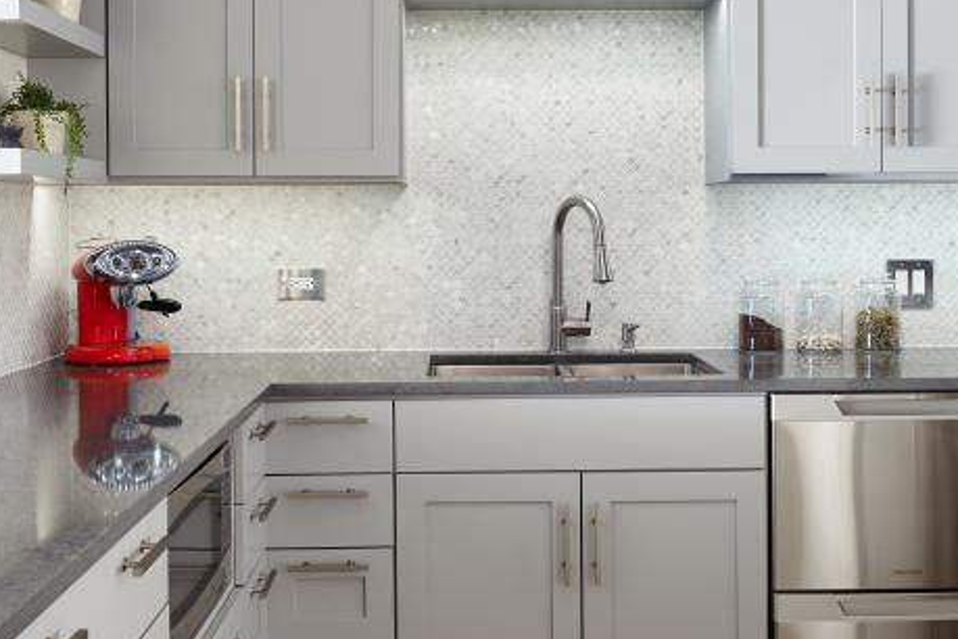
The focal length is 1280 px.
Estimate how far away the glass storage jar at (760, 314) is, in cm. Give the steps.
Edge pixels: (761, 282), (760, 355)
True span ≈ 18.3 cm
Span in the image = √((761 − 760)² + (355 − 282)²) = 73 px
Distance = focal length × true span / span in the image = 1280 × 18.3 / 73 = 320.9 cm
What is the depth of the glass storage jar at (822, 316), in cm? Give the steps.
Edge pixels: (818, 283), (820, 358)
True span ≈ 18.6 cm
Span in the image = √((820 − 818)² + (358 − 283)²) = 75 px
Distance = focal length × true span / span in the image = 1280 × 18.6 / 75 = 317.4 cm
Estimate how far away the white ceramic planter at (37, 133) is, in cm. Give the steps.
Edge pixels: (7, 123), (65, 123)
True span ≈ 12.3 cm
Span in the image = 65 − 7 = 58 px
Distance = focal length × true span / span in the image = 1280 × 12.3 / 58 = 271.4 cm
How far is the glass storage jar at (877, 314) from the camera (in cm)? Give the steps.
Edge pixels: (876, 281), (876, 357)
True span ≈ 19.0 cm
Span in the image = 357 − 281 = 76 px
Distance = focal length × true span / span in the image = 1280 × 19.0 / 76 = 320.0 cm
